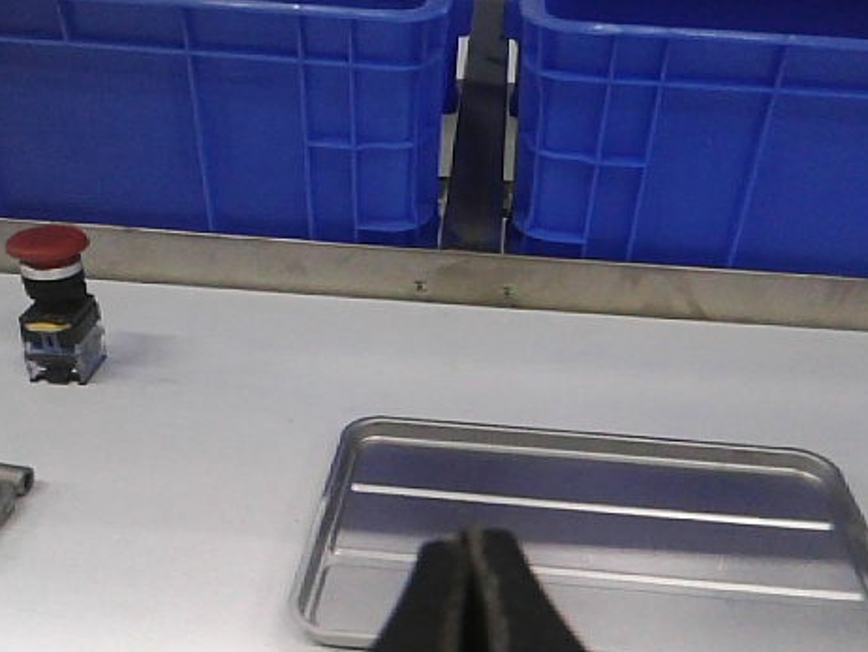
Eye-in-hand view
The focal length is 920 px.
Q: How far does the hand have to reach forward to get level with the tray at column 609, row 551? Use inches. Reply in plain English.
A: 9.0 inches.
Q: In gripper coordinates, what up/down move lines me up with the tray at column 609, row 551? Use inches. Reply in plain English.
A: Shift 5.5 inches down.
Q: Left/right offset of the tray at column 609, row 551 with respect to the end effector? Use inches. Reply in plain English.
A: Best guess: 2.5 inches right.
